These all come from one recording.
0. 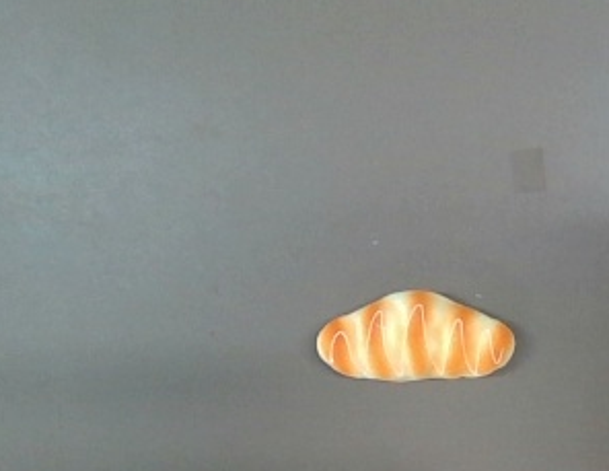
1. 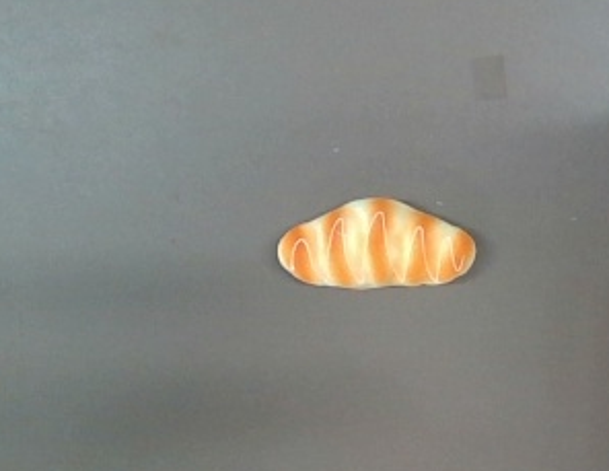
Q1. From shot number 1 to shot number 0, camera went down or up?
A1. Up.

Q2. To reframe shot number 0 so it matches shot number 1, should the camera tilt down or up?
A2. Down.

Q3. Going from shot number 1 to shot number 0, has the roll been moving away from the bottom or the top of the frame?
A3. The top.

